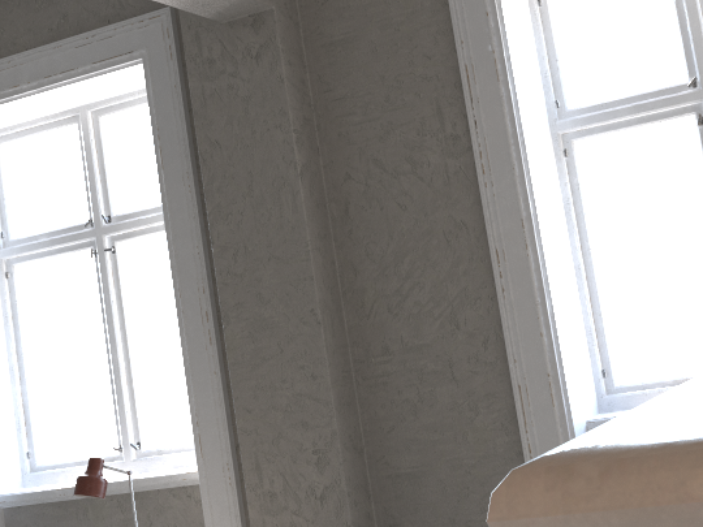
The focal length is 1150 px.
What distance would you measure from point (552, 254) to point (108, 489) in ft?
8.14

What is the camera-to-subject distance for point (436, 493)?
184 inches

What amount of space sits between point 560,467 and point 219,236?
185 inches

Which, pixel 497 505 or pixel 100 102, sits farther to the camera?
pixel 100 102

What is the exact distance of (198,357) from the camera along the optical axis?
5.16 meters

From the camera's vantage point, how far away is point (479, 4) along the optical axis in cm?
453

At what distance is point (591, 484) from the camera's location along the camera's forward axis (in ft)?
0.77

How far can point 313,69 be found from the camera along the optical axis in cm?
492

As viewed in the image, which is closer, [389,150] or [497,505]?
[497,505]

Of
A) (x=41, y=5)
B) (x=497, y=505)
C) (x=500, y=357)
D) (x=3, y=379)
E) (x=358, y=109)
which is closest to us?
(x=497, y=505)

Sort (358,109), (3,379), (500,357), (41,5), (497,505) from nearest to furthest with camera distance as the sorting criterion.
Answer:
(497,505) < (500,357) < (358,109) < (41,5) < (3,379)

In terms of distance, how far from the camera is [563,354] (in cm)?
443

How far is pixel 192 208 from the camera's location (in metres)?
5.17

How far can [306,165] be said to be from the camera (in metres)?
4.79

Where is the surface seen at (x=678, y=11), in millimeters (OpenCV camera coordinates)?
(1335, -1031, 4574)

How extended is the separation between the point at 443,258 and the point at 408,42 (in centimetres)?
90

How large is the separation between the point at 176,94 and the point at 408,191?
3.99 ft

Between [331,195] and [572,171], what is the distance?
1.02 meters

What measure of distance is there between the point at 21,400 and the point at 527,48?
10.6 feet

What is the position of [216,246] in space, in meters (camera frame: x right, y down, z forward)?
(-0.56, -0.07, 4.91)

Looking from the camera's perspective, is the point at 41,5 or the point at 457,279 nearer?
the point at 457,279

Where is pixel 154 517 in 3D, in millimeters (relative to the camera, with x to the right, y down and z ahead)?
(-915, 1184, 5576)

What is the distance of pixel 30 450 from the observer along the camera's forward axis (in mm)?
6156
